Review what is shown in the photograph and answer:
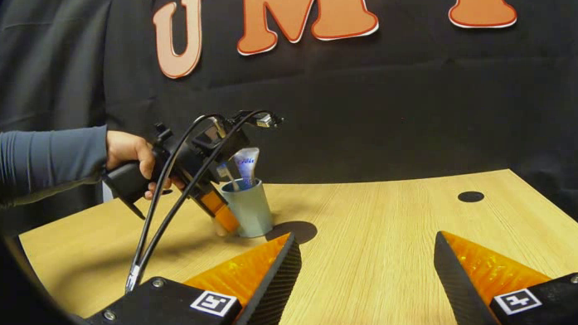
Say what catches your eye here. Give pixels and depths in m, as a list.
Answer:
- table (370, 216): 0.441 m

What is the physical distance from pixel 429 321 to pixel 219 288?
209 millimetres

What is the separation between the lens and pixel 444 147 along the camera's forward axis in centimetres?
50.0

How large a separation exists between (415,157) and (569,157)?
39.8 centimetres

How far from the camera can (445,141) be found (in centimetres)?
49.3

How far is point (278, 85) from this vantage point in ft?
2.00

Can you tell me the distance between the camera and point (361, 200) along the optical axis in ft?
1.69

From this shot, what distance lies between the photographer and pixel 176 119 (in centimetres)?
82.8

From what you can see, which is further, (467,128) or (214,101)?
(214,101)

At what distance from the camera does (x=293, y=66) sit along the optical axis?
569 mm

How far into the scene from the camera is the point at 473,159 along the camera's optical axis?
0.48 m

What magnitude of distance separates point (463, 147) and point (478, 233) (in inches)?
10.46

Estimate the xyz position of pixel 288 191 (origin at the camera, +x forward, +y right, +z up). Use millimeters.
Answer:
(638, -4, -80)

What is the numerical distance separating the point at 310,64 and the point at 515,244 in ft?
1.80

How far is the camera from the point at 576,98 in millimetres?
292

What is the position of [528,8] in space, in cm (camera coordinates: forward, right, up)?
(26.9, 45.2, 33.8)

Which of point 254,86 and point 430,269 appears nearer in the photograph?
point 430,269

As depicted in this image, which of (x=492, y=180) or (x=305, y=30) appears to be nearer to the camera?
(x=492, y=180)
